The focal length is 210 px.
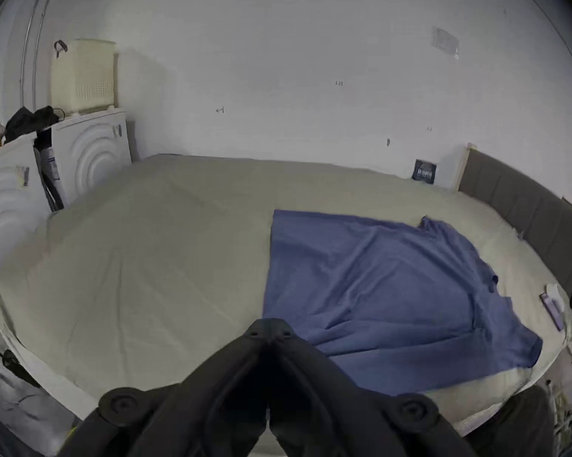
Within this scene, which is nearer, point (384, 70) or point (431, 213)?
point (431, 213)

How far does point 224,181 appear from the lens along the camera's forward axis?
72.4 cm

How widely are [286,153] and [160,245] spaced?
91.4cm

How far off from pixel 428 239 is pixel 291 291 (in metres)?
0.409

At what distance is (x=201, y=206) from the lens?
547mm

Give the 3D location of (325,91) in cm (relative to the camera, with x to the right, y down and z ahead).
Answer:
(21.7, -72.4, 95.5)

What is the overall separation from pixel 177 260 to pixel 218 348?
0.666 ft

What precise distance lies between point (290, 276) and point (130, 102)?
1.467m

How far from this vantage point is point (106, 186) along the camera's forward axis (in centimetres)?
66.6

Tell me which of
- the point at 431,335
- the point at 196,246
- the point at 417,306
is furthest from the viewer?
the point at 196,246

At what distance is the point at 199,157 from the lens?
3.451 feet

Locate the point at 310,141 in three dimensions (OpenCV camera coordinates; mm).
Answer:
(137, -485, 1098)

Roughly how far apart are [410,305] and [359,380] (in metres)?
0.172

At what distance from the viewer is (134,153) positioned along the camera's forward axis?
1.136 meters

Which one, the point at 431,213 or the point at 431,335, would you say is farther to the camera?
the point at 431,213

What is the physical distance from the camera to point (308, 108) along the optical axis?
1007 millimetres

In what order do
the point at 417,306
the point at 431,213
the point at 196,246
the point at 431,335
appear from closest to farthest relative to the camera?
1. the point at 431,335
2. the point at 417,306
3. the point at 196,246
4. the point at 431,213

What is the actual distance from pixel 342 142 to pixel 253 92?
1.830 ft

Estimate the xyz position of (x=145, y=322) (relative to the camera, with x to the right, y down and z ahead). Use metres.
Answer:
(-0.210, 0.142, 0.249)

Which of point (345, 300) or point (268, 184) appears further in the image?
point (268, 184)

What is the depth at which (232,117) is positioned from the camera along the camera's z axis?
1.040 m

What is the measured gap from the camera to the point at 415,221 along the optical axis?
603 millimetres

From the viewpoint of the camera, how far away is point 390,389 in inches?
7.52
